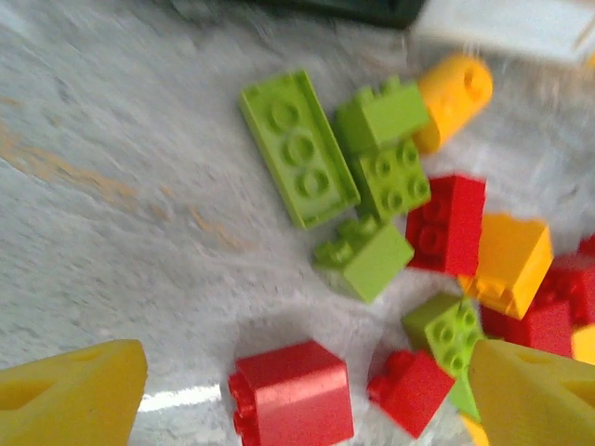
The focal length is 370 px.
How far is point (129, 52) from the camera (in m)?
0.145
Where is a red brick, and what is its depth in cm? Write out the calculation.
Location: (290, 390)
Opposite edges: (235, 401), (348, 390)
Size in pixels = √((348 − 235)² + (401 − 390)²) = 114 px
Actual size ≈ 4.4 cm
Distance from the camera = focal length × actual size / size in pixels = 370 × 4.4 / 114 = 14.3 cm
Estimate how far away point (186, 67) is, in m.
0.153
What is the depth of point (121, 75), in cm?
14.3
